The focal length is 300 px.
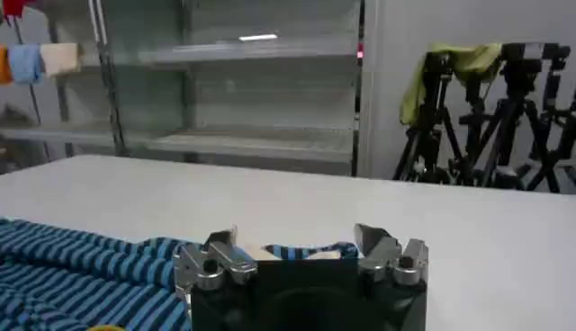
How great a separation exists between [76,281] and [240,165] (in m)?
1.292

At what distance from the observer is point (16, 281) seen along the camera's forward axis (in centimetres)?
31.4

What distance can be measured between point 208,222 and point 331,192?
0.744 feet

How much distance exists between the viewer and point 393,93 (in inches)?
55.63

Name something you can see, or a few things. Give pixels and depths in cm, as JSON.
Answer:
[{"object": "shirt", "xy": [82, 269], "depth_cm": 32.2}]

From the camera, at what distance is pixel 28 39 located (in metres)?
1.822

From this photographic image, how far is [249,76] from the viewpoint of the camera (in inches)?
57.39

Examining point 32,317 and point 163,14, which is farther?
point 163,14

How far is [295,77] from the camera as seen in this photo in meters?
1.390

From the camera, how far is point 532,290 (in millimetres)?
292

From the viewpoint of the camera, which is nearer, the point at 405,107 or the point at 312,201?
the point at 312,201

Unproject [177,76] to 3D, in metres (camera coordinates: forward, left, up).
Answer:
(1.502, 0.575, 0.481)

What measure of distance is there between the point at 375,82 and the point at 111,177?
1186 millimetres

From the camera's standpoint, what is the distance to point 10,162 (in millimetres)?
2251

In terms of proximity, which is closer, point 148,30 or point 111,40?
point 111,40

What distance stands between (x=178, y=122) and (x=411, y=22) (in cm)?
122.3

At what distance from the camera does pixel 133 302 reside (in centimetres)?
27.6

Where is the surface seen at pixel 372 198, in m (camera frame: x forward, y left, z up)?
(0.517, -0.140, -0.047)
